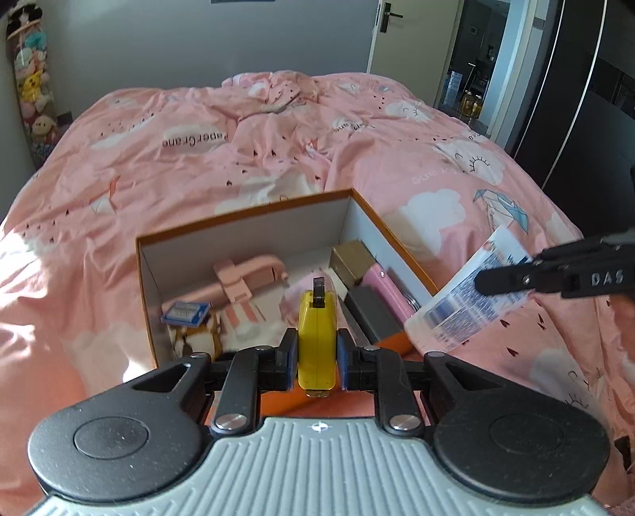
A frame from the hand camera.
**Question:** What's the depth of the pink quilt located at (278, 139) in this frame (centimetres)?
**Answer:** 65.7cm

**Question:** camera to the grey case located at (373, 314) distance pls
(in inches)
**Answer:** 12.8in

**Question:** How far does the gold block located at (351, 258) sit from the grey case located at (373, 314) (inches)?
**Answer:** 4.0in

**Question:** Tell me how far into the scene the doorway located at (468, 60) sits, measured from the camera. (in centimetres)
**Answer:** 342.4cm

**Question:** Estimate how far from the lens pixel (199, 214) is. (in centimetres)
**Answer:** 44.8cm

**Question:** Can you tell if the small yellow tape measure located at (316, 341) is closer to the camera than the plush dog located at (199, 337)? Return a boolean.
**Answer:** true

